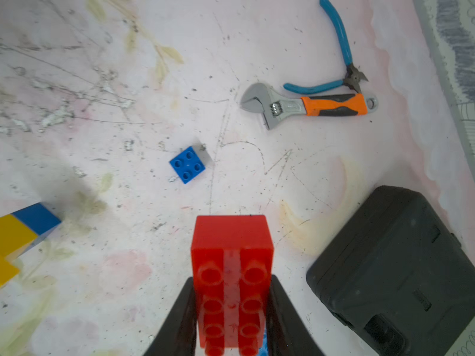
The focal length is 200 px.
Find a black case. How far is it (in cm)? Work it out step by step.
Location: (393, 261)
Edges: (356, 333), (447, 228)
Apparent size = sqrt((447 - 356)^2 + (333 - 228)^2) = 139 px
True size ≈ 17.9 cm
Distance = focal length * true size / apparent size = 200 * 17.9 / 139 = 25.8 cm
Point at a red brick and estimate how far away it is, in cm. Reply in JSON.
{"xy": [231, 246], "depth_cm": 7.7}
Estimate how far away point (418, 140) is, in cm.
32.4
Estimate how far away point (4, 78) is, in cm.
20.9
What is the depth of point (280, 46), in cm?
26.1
